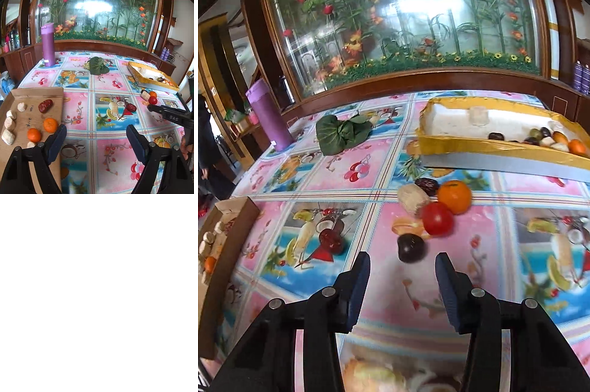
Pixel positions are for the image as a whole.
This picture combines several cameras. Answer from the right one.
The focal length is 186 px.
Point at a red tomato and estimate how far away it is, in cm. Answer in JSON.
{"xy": [436, 219], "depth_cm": 15.7}
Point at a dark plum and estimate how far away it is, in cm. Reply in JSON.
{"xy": [411, 247], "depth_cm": 15.0}
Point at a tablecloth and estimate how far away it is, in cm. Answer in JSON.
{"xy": [350, 169], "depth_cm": 27.1}
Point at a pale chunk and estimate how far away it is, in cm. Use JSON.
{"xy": [412, 198], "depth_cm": 17.7}
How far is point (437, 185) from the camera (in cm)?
19.8
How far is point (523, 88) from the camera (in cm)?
78.1
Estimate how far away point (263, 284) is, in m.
0.17
